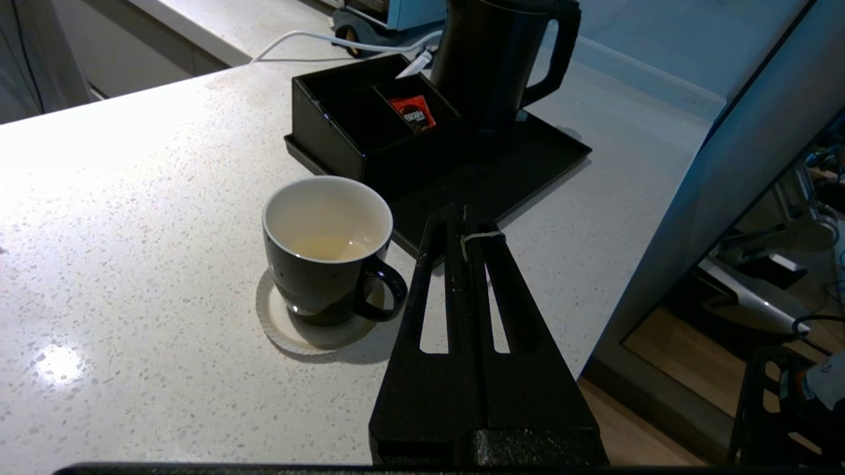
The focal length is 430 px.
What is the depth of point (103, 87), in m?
1.15
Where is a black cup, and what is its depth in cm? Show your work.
Location: (327, 216)
Edge pixels: (317, 177), (346, 319)
Size in the image = √((346 - 317)² + (319 - 177)²) = 145 px
Actual size ≈ 11.3 cm
Depth = focal length × actual size / size in the image = 430 × 11.3 / 145 = 33.5 cm
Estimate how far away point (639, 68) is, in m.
0.86
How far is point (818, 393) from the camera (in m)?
0.39
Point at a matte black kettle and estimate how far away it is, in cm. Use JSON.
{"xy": [494, 31], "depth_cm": 47.3}
